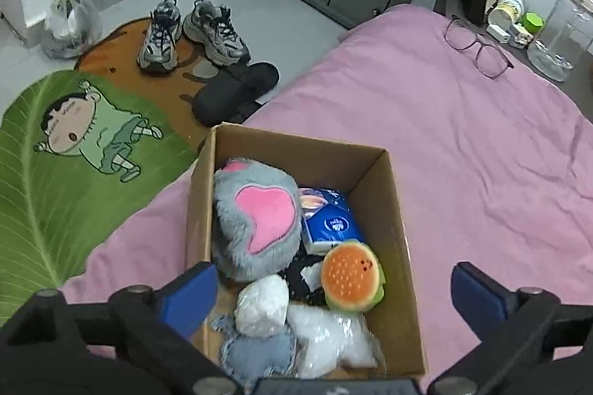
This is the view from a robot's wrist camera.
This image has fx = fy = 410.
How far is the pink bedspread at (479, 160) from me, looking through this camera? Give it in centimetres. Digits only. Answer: 53.8
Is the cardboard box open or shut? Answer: Open
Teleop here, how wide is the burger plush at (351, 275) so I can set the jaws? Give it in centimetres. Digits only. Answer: 5.2
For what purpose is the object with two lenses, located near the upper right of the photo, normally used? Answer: It is normally worn on the face to correct or assist a person's vision.
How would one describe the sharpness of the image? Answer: The image is somewhat soft and lacks fine detail, although the main objects remain recognisable.
